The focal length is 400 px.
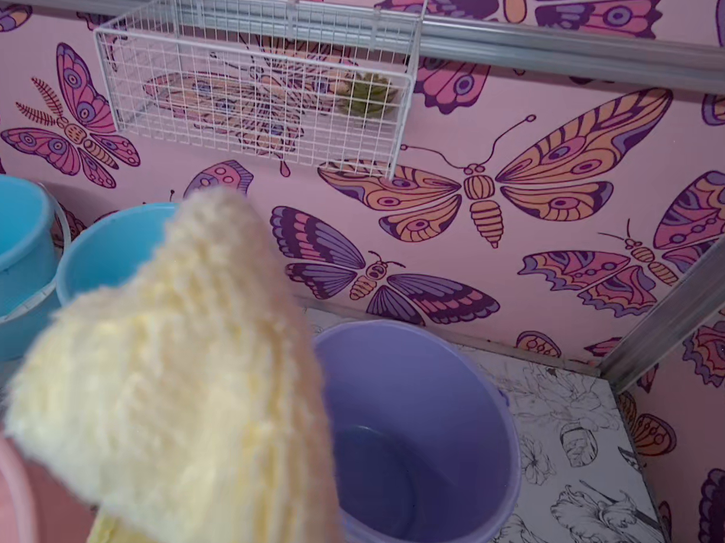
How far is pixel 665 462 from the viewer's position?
0.617 m

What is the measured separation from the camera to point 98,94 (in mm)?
509

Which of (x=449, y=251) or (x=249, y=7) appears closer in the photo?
(x=249, y=7)

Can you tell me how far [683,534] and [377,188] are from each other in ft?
1.784

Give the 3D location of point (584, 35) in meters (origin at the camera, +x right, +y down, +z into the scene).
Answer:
(0.201, -0.208, 0.440)

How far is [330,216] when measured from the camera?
1.986 ft

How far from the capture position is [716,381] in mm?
577

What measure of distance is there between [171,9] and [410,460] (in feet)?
1.858

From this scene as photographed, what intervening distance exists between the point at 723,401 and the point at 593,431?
0.439 feet

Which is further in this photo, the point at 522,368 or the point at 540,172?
the point at 522,368

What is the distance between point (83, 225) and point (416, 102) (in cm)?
60.8

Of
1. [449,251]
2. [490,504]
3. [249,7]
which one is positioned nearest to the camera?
[490,504]

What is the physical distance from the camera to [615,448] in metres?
0.607

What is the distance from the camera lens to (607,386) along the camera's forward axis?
2.216 ft

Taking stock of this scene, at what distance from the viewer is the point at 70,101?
516mm

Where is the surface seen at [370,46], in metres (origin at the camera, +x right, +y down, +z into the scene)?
(0.003, -0.213, 0.425)

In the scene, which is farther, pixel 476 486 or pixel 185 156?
pixel 185 156

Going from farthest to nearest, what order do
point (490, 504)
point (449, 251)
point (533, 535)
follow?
point (449, 251), point (533, 535), point (490, 504)

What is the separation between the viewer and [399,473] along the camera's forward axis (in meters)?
0.505

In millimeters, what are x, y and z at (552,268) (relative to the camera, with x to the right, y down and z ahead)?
(252, -3, 622)

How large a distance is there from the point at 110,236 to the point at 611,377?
763 mm

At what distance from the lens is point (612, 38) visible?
17.35 inches

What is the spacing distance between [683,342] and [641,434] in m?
0.136
